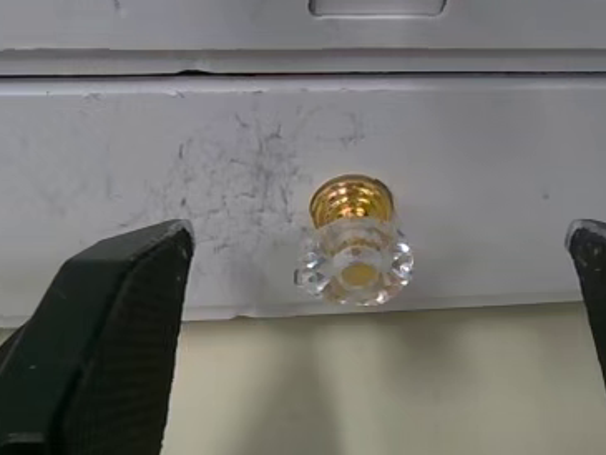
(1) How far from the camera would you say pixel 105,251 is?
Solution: Approximately 8.3cm.
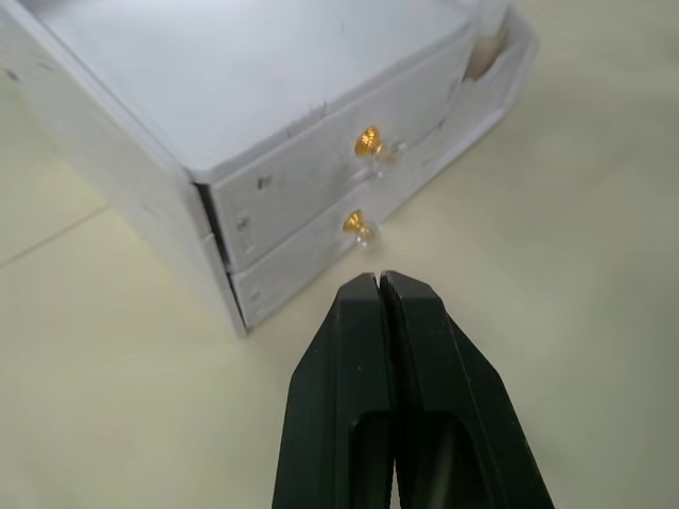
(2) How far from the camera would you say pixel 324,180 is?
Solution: Approximately 19.3cm.
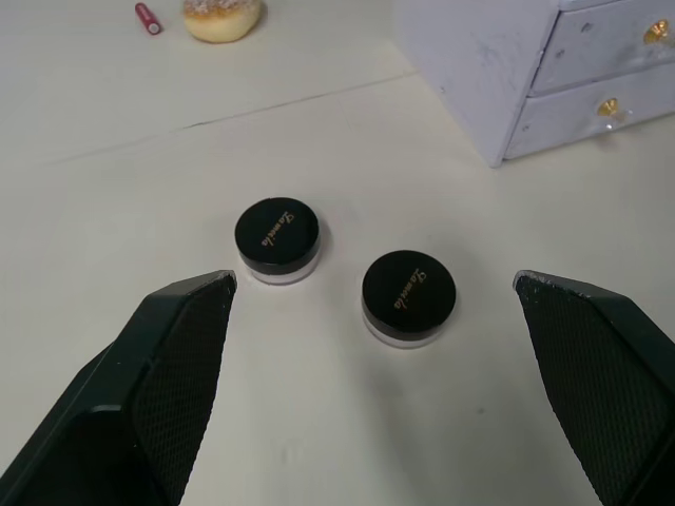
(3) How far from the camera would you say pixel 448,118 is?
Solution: Approximately 35.9cm.
